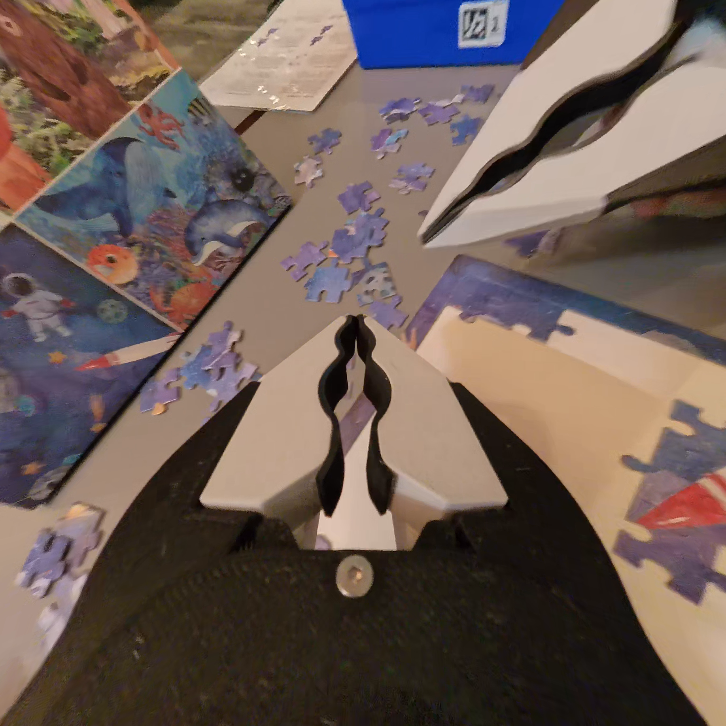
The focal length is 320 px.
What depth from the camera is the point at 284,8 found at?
1.573 feet

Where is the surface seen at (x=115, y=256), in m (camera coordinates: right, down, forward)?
(-0.171, -0.074, 0.217)

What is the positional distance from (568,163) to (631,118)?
19mm

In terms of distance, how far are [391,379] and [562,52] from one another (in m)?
0.127

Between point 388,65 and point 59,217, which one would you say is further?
point 388,65

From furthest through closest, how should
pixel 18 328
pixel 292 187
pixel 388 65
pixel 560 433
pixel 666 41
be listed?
pixel 388 65, pixel 292 187, pixel 18 328, pixel 560 433, pixel 666 41

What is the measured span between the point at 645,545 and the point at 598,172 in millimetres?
154

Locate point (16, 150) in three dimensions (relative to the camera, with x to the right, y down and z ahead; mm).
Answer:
(-201, -124, 181)

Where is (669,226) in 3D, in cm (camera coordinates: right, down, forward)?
(19.1, -8.6, 20.0)

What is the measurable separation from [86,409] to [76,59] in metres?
0.219

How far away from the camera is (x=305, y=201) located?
28.8 cm

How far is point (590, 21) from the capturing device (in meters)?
0.104

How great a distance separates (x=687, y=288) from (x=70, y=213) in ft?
1.227

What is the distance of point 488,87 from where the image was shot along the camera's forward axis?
0.297 meters

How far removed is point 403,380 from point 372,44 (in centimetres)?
41.4

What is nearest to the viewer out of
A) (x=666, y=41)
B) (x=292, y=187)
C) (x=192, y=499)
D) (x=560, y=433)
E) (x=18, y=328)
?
(x=192, y=499)

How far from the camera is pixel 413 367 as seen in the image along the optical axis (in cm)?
10.5

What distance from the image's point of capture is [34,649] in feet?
0.592

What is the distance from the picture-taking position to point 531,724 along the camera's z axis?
0.038 m

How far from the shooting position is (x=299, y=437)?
79 mm

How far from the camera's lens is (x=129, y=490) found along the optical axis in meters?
0.208

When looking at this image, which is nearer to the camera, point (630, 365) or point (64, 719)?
point (64, 719)

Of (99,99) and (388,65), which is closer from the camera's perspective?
(99,99)
